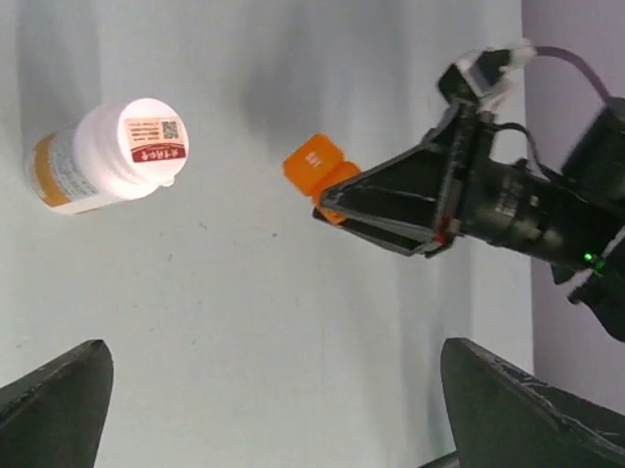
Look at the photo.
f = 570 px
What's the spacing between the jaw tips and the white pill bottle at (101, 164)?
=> 166 mm in a straight line.
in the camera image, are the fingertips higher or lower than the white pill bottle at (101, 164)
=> The fingertips are lower in the camera image.
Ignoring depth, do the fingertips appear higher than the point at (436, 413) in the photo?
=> Yes.
